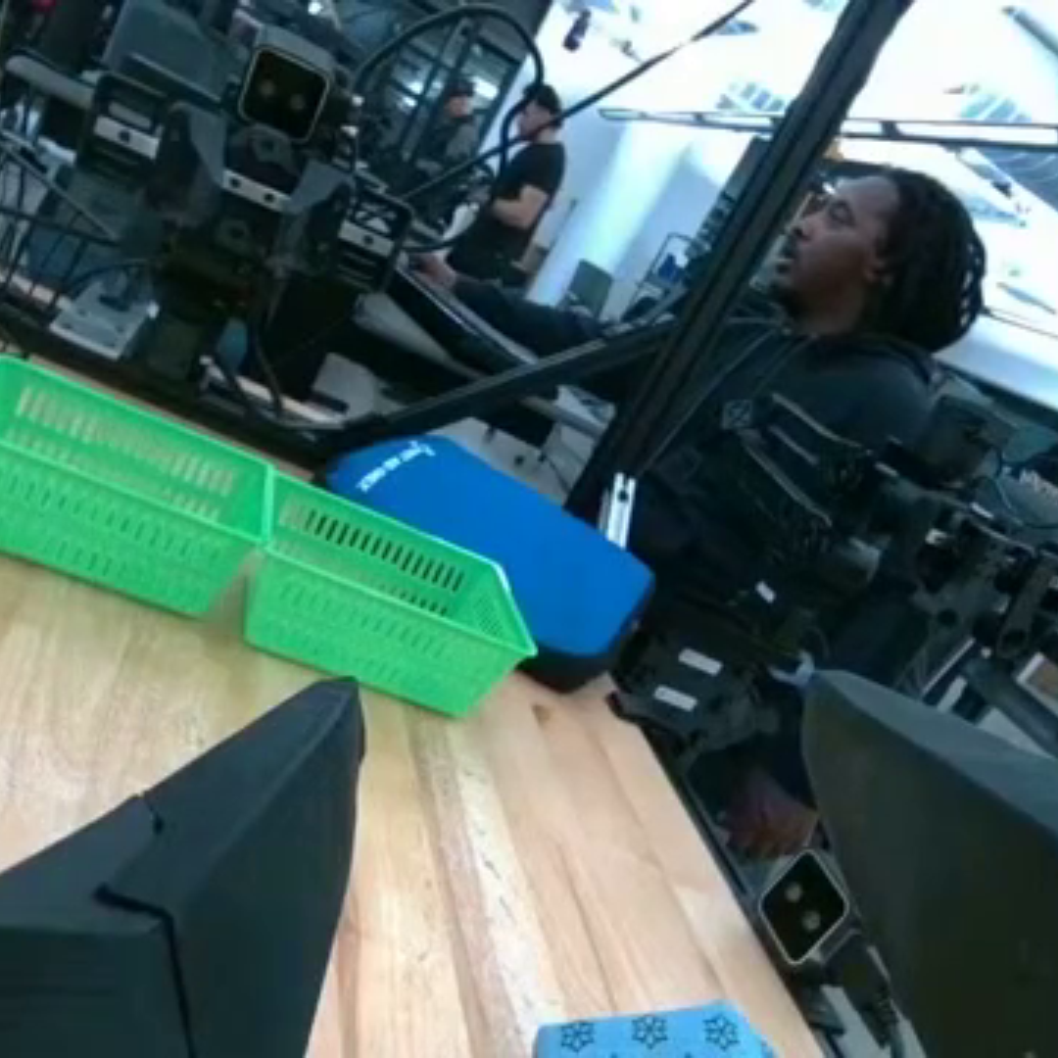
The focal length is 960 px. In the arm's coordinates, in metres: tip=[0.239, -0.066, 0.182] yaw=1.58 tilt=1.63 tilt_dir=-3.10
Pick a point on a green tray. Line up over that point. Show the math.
Green tray: at (83, 483)
Where the gripper would land: below the image
Offset right in the image ≈ -0.153 m
Offset up in the image ≈ 0.312 m
Image right, in the arm's axes = (cos(yaw), sin(yaw)) = (cos(1.58), sin(1.58)) = (-0.009, 1.000)
Image up, in the arm's axes = (-sin(yaw), cos(yaw)) = (-1.000, -0.009)
Move = offset right × image right + offset up × image up = -0.153 × (-0.009, 1.000) + 0.312 × (-1.000, -0.009) = (-0.311, -0.156) m
New position = tip + move = (0.239, -0.066) + (-0.311, -0.156) = (-0.072, -0.222) m
Distance to move = √((-0.311)² + (-0.156)²) = 0.348 m
Lined up already (within 0.02 m)? 0.348 ≥ 0.02, so no
